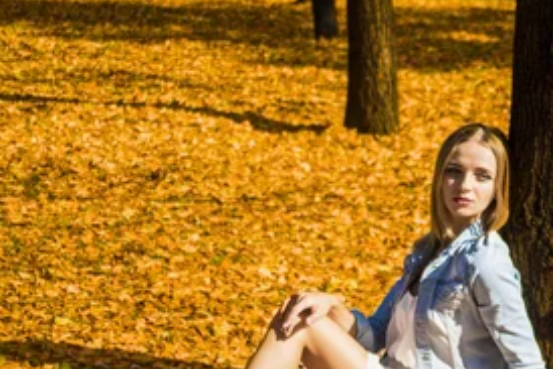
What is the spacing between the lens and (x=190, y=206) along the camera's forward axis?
28.3ft

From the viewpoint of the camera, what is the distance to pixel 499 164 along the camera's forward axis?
4.42 metres

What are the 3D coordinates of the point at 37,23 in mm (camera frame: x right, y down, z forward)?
(-2908, -1962, 16050)

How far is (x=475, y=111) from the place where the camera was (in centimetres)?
1184

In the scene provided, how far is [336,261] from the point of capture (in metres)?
7.66

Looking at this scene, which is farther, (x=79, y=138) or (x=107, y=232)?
(x=79, y=138)

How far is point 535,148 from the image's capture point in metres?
4.73

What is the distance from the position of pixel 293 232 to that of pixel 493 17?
10535 mm

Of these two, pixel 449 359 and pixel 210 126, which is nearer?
pixel 449 359

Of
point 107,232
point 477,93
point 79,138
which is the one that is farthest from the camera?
point 477,93

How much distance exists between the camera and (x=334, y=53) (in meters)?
14.4

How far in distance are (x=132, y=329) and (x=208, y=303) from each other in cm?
57

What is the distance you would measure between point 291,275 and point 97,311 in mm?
1253

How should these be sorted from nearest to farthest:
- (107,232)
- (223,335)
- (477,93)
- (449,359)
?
(449,359) < (223,335) < (107,232) < (477,93)

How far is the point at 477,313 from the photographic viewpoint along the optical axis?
4.47 metres

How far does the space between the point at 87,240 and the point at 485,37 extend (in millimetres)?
9339

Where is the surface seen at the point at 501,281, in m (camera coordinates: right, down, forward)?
(0.76, 0.33, 4.37)

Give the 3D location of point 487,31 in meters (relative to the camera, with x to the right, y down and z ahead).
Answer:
(2.68, -1.95, 16.60)

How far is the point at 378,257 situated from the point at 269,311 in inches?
47.7

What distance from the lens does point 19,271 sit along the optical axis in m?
7.18

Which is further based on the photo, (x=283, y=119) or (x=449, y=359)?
(x=283, y=119)

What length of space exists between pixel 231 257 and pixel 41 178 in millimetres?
2067

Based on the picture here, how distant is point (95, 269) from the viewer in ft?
23.9
